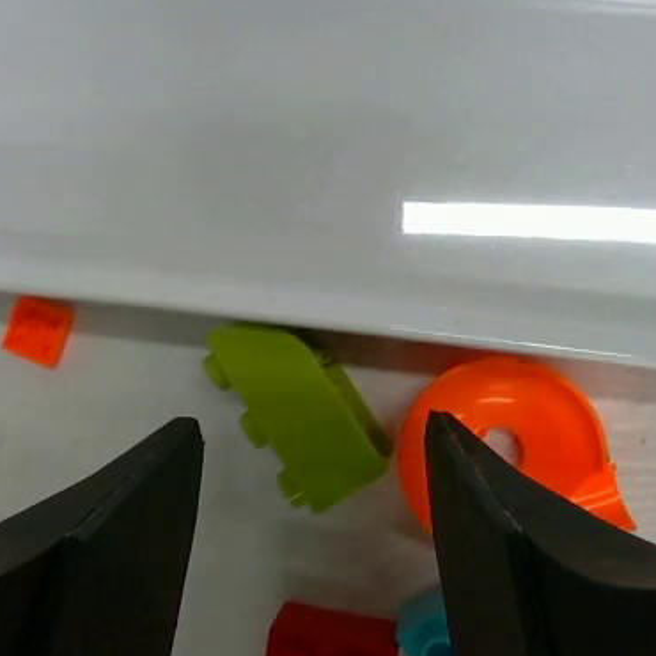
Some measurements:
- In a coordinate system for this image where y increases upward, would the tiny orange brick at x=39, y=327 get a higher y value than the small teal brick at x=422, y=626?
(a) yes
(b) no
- (a) yes
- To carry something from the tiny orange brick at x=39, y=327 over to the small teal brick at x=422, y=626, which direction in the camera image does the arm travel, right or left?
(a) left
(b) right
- (b) right
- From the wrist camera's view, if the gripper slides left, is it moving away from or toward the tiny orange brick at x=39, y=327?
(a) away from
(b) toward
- (b) toward
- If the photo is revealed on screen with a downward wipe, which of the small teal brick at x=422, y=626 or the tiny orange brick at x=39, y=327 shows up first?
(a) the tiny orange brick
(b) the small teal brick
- (a) the tiny orange brick
